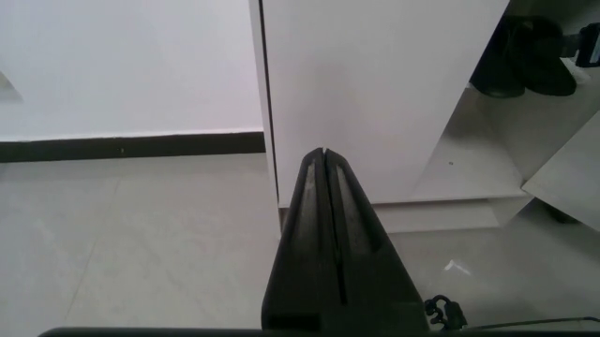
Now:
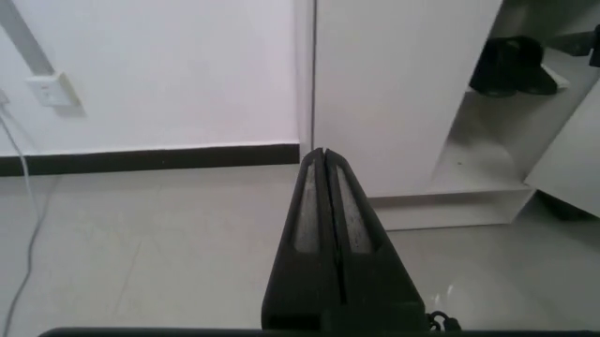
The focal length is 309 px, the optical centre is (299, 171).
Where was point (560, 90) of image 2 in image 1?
[578, 87]
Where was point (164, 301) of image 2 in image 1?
[114, 315]
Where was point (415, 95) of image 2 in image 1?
[396, 97]
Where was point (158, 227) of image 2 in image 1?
[113, 226]
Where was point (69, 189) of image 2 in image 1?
[16, 180]
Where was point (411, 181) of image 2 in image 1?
[391, 189]
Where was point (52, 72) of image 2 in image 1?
out of view
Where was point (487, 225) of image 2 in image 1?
[478, 229]
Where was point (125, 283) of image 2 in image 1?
[72, 292]
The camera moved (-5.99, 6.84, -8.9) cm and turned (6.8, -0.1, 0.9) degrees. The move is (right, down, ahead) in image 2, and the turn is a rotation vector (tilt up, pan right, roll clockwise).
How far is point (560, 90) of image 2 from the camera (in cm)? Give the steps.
Same point in image 1: (578, 87)
Lens distortion: small
With the camera's turn undone = (578, 87) rotated by (-6.8, 0.1, -0.9) degrees = (571, 121)
Disparity in y = 121 - 90 = 31 px
Pixels from centre = 121 - 171 = -50 px
Depth = (focal length * move down - pixels from centre * move ahead) / disparity = (309 * 6.84 - (-50) * (-8.9)) / 31 = (2113.56 - 445) / 31 = 1668.56 / 31 = 53.8 cm
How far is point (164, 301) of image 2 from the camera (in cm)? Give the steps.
Same point in image 1: (114, 315)
Lens distortion: small
With the camera's turn undone = (114, 315) rotated by (-6.8, 0.1, -0.9) degrees = (105, 365)
Disparity in y = 365 - 301 = 64 px
Pixels from centre = 365 - 171 = 194 px
Depth = (focal length * move down - pixels from centre * move ahead) / disparity = (309 * 6.84 - 194 * (-8.9)) / 64 = (2113.56 - (-1726.6)) / 64 = 3840.16 / 64 = 60.0 cm
